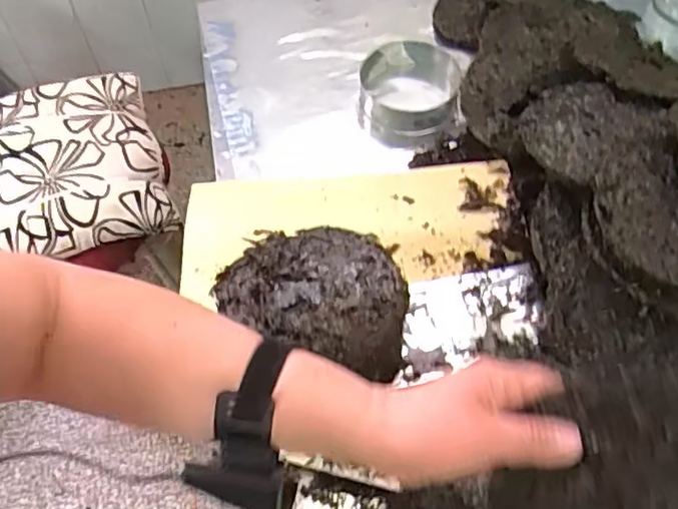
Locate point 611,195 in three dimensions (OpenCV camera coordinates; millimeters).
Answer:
(304, -65, 692)

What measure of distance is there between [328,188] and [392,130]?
0.573ft

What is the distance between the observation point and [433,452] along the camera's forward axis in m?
0.371

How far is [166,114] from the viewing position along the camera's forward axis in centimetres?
188.9

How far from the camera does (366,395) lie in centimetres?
38.1

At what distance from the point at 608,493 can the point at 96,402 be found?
12.39 inches

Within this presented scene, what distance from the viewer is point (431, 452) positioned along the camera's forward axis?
0.371m

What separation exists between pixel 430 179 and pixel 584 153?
23.5 centimetres

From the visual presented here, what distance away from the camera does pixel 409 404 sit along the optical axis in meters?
0.380

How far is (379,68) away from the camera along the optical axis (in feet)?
3.496

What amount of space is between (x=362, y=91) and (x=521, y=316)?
483 mm

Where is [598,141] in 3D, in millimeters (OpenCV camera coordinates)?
(321, -140, 768)

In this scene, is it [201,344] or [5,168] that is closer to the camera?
[201,344]

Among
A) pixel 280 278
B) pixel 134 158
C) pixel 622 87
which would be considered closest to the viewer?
pixel 280 278

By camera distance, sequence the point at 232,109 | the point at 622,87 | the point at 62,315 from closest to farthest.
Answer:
the point at 62,315 → the point at 622,87 → the point at 232,109

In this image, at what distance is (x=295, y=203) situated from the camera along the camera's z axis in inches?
35.94

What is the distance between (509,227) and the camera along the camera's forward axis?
86.1 centimetres

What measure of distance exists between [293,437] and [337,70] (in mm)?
823

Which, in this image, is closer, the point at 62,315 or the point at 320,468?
the point at 62,315

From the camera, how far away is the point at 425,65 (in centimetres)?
106.9

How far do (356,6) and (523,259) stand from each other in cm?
63.9

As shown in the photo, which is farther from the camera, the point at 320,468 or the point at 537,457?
the point at 320,468

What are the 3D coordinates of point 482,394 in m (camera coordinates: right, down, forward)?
(0.088, 0.086, 0.381)
